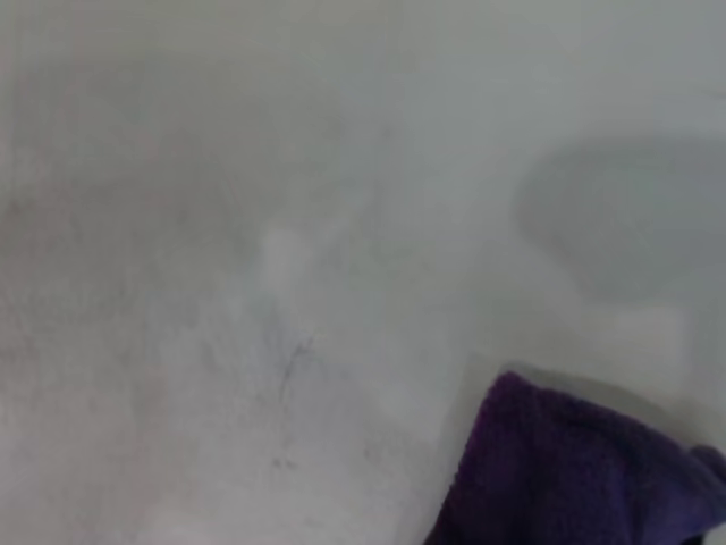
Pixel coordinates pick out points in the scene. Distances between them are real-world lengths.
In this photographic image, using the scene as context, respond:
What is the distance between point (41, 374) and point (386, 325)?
118 mm

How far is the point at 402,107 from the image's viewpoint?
253 mm

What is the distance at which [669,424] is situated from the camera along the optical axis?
0.23 metres

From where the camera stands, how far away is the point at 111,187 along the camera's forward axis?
24.5 centimetres

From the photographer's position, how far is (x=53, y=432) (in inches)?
9.10

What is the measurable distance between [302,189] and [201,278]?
0.157 feet

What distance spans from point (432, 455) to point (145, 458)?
3.77 inches

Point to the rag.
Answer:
(567, 466)

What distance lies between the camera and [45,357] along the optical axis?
0.774ft

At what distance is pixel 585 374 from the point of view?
237 millimetres

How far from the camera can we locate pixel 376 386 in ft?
0.77

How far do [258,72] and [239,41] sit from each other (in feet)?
0.04

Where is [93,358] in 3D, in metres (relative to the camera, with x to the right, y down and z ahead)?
(-0.094, 0.029, 0.236)

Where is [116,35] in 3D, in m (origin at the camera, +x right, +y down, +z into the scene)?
(-0.094, -0.088, 0.256)

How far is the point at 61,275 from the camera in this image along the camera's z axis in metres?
0.24
